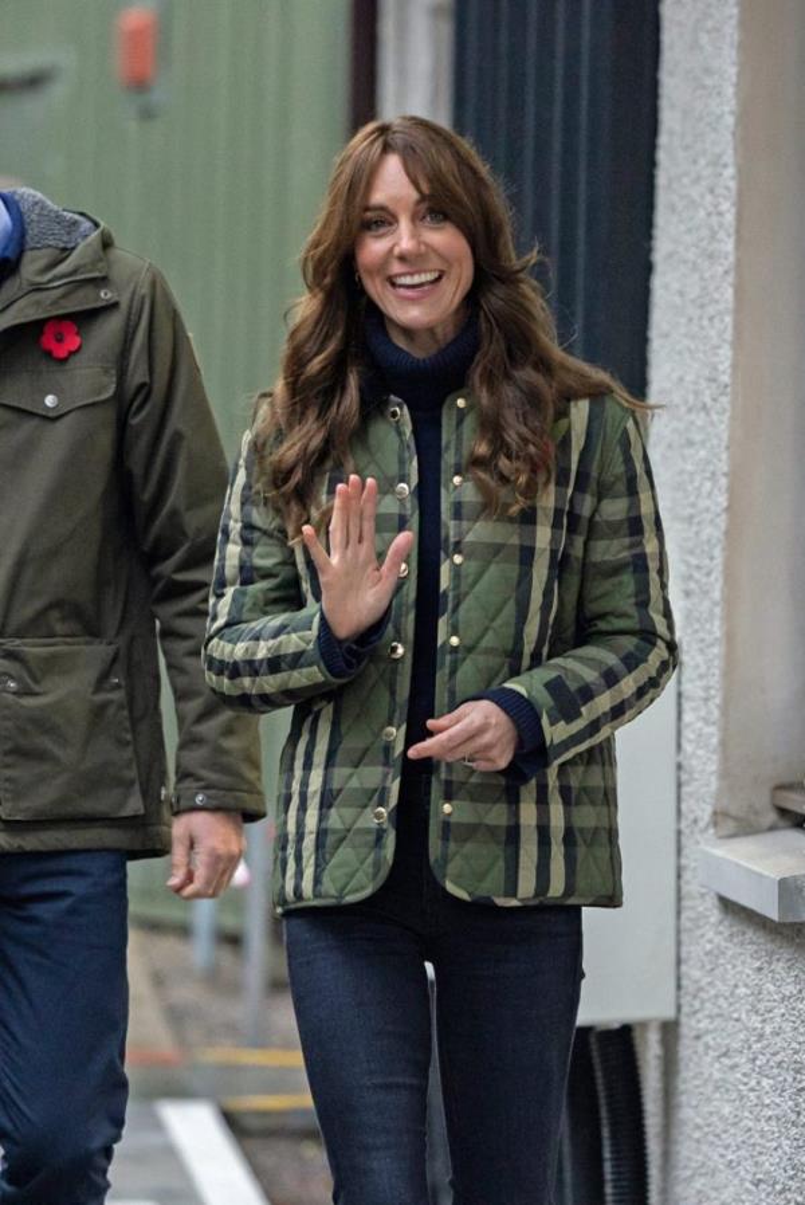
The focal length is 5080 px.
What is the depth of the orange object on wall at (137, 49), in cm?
2142.2
